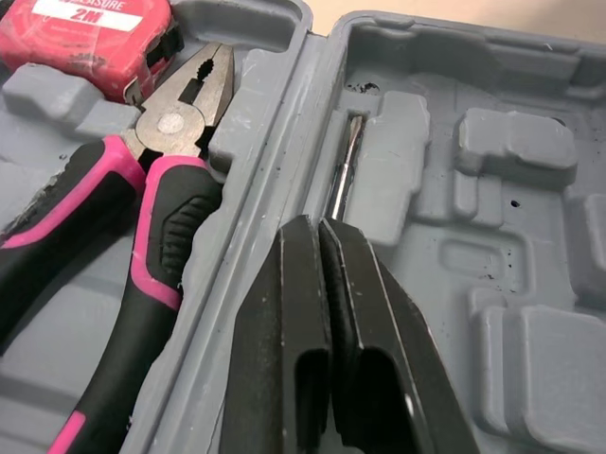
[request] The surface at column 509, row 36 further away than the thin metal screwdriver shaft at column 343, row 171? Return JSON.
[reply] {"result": true}
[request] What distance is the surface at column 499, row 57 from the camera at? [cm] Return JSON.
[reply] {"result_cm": 14.0}
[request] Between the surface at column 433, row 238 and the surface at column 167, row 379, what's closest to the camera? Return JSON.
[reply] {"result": "surface at column 167, row 379"}
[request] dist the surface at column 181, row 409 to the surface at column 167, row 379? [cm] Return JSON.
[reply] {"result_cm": 0.7}
